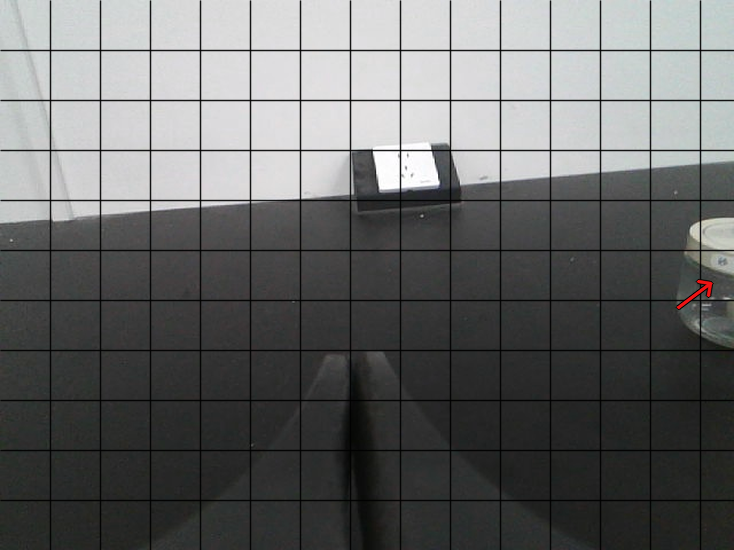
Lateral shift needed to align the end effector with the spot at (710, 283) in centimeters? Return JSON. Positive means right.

{"right_cm": 26.0}

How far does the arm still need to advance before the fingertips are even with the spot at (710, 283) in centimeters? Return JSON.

{"value_cm": 26.8}

